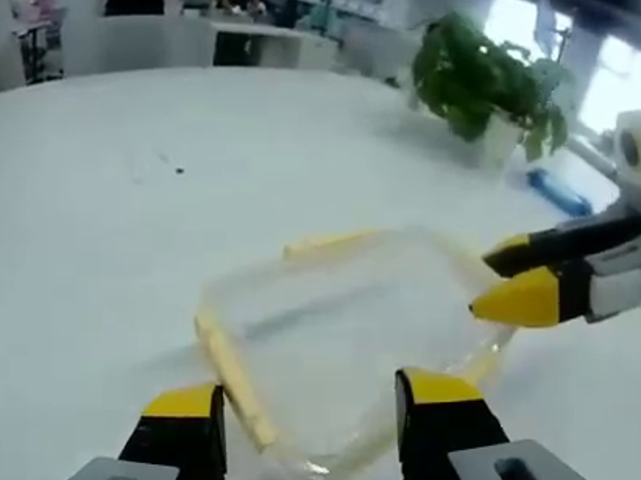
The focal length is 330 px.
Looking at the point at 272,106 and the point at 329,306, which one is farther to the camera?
the point at 272,106

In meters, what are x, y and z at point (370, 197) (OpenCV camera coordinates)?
(0.060, -0.052, 0.396)

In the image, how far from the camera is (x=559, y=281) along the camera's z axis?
13.6cm

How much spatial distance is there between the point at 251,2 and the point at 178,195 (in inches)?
133.87

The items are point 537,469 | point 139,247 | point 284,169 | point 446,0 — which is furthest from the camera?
point 446,0

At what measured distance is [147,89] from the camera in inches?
22.84

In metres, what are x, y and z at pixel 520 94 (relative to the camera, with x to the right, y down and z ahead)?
(0.383, -0.273, 0.504)

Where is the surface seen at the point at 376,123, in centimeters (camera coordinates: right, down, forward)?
(11.9, -24.2, 65.9)

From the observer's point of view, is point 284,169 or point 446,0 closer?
point 284,169

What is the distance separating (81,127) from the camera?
40.0 centimetres

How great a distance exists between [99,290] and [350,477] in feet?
0.69

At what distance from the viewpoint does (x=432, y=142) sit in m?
0.66

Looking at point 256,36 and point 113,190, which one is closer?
point 113,190

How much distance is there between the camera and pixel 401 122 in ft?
2.39

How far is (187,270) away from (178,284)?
0.02m

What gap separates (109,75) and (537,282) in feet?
3.09

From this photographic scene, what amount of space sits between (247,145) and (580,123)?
4611mm

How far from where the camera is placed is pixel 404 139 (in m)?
0.62

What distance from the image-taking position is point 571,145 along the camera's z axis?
2.78 meters

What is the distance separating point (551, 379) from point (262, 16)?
3.95 meters

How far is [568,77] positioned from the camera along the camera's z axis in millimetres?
485

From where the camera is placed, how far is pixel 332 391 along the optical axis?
0.17 meters

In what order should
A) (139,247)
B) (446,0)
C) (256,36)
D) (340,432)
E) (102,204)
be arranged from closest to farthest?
1. (340,432)
2. (139,247)
3. (102,204)
4. (256,36)
5. (446,0)
